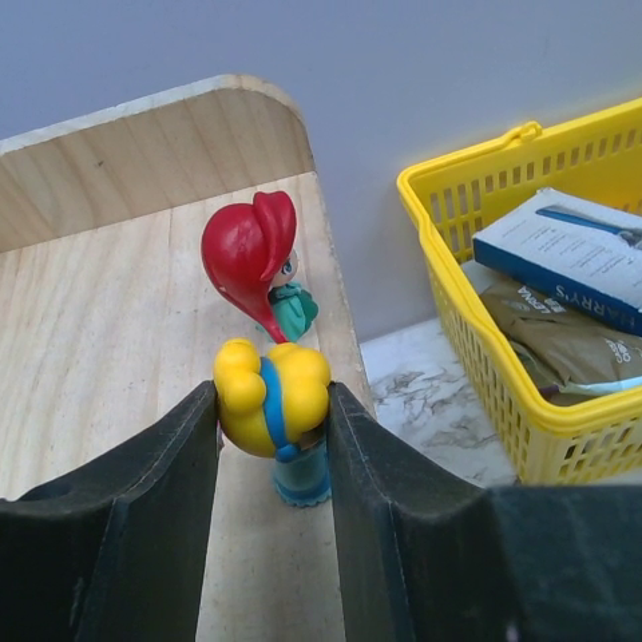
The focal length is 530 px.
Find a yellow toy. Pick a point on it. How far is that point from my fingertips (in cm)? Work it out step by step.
Where the fingertips would meet: pixel (272, 393), depth: about 14.9 cm
Yellow toy: pixel (274, 397), depth: about 12.8 cm
Ahead = object depth - fingertip depth = 12.8 - 14.9 = -2.1 cm
Right of the fingertips: about 0.1 cm
Down from the fingertips: about -0.2 cm
Total distance = sqrt(ahead^2 + right^2 + down^2) = sqrt((-2.1)^2 + 0.1^2 + (-0.2)^2) = 2.1 cm
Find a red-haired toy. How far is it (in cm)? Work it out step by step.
Location: (248, 240)
Edges: (211, 282), (297, 262)
Span in pixels = sqrt((297 - 211)^2 + (282 - 262)^2) = 88 px
Actual span: about 3.0 cm
Distance = focal length * actual span / span in pixels = 530 * 3.0 / 88 = 18.1 cm
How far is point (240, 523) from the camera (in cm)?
15.8
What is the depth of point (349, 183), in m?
0.548
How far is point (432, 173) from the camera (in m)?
0.545
